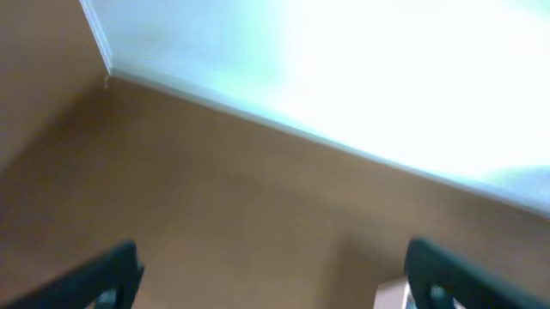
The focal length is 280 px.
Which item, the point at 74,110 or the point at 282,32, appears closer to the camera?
the point at 282,32

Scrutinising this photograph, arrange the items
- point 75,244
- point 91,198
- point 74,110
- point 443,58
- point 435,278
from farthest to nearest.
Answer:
point 74,110 → point 91,198 → point 75,244 → point 443,58 → point 435,278

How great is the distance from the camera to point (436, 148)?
1.810ft

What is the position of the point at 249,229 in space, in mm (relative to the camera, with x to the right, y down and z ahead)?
(-48, 135, 505)

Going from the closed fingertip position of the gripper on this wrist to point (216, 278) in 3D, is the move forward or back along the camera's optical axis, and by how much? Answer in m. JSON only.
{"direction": "forward", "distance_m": 0.356}

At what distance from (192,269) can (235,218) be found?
112mm

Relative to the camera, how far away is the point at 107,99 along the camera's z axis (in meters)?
0.636

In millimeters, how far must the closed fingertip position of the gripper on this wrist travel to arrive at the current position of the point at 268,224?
431

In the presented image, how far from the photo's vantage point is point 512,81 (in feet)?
1.366

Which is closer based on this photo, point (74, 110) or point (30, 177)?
point (30, 177)

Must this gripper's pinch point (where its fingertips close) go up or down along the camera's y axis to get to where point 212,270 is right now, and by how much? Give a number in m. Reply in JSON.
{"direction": "down", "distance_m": 0.157}

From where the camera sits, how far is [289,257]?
48.6cm

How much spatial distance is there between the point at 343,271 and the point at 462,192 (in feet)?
1.116

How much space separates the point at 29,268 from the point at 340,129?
59.1 centimetres

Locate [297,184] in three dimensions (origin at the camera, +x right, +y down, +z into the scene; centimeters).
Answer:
(4.4, 6.1, 57.0)

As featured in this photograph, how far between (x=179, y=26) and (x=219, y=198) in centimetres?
33.5

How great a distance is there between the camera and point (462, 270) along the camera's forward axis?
0.069 meters

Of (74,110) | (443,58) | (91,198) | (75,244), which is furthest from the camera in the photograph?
(74,110)

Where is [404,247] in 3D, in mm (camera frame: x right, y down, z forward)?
(240, 174, 520)

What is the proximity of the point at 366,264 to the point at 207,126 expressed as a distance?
429 millimetres

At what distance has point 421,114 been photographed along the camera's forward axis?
1.658 ft

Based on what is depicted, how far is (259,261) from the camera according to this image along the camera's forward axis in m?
0.476

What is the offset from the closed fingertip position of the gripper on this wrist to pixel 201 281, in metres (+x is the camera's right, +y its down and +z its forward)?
(-0.119, 0.169, 0.351)

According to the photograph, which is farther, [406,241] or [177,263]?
[406,241]

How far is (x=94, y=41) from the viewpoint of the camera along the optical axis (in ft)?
1.993

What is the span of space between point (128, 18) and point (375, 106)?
0.511m

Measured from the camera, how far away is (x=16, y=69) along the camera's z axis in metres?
0.476
